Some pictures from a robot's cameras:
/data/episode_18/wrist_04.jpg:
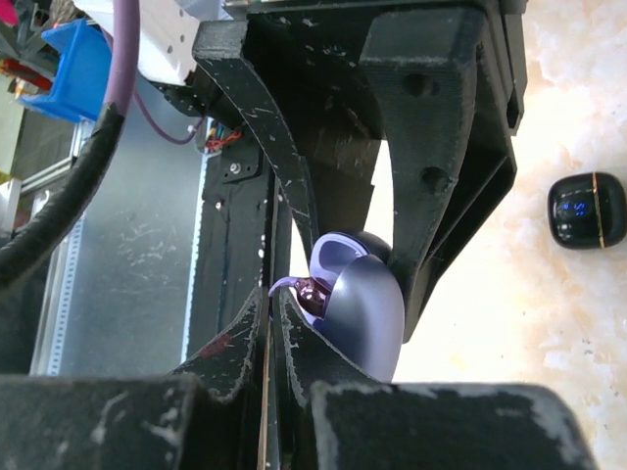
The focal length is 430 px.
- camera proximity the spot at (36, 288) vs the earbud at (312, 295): The earbud at (312, 295)
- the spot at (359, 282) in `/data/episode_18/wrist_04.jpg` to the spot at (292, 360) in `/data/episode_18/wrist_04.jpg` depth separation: 4.5 cm
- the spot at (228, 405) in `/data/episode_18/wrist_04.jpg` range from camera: 4.1 cm
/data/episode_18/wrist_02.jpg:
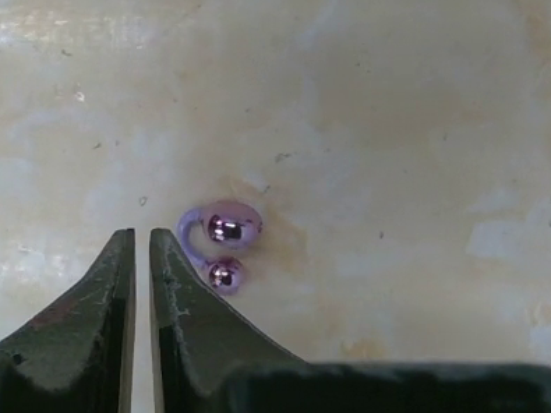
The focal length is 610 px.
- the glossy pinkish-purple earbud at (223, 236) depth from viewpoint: 19.2 cm
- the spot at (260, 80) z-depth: 18.6 cm
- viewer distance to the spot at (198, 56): 18.2 cm
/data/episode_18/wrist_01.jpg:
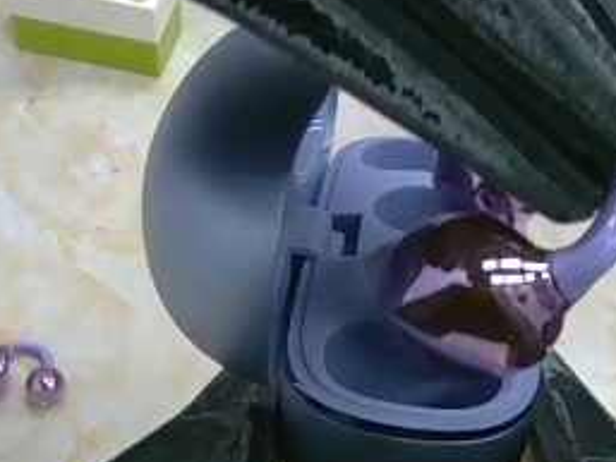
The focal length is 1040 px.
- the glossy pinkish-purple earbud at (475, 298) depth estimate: 9.4 cm
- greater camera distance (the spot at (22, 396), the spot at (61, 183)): The spot at (61, 183)
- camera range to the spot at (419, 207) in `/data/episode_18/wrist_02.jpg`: 20.2 cm
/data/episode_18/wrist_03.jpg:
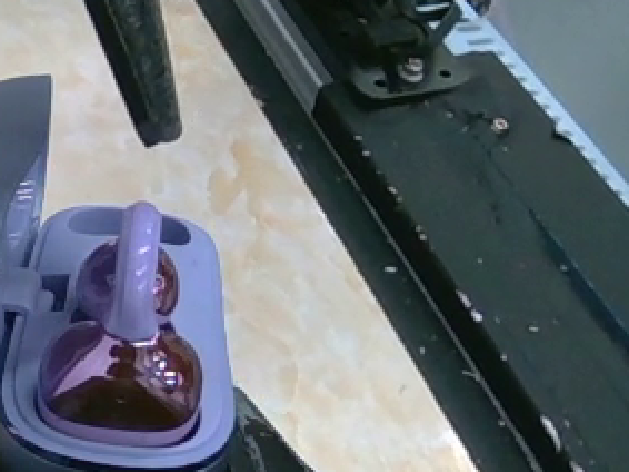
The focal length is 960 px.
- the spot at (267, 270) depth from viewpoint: 42.4 cm
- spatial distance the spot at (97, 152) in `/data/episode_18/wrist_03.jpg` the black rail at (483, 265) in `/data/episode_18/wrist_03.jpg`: 18.5 cm
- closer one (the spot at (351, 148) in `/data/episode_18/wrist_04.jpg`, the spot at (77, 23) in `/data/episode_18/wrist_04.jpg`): The spot at (351, 148) in `/data/episode_18/wrist_04.jpg`
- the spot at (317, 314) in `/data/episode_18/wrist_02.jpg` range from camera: 20.7 cm
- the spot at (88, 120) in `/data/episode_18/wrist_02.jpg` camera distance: 18.2 cm
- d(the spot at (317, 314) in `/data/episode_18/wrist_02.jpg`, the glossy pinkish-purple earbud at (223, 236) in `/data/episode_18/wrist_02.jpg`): 4.2 cm
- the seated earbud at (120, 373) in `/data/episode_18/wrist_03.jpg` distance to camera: 9.9 cm
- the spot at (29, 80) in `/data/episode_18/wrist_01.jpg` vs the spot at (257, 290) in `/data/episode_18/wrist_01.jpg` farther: The spot at (29, 80) in `/data/episode_18/wrist_01.jpg`
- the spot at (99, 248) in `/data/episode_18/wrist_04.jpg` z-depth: 72.0 cm
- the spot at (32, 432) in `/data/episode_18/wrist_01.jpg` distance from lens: 34.9 cm
